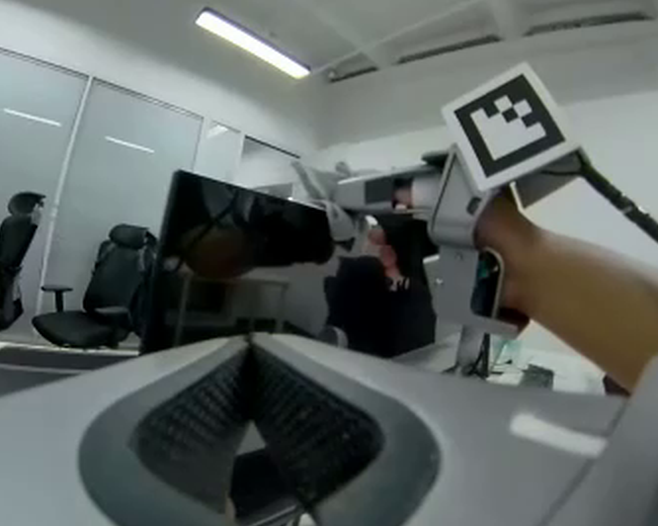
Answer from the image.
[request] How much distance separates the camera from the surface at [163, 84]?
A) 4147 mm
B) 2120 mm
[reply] B
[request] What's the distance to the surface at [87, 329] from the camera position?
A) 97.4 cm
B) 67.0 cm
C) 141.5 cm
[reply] C
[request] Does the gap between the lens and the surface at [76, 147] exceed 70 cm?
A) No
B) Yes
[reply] B
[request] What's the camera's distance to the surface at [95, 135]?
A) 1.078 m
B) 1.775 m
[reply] B
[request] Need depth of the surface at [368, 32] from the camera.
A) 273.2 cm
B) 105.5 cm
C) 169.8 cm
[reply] A
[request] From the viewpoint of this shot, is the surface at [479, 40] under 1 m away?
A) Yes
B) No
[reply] B
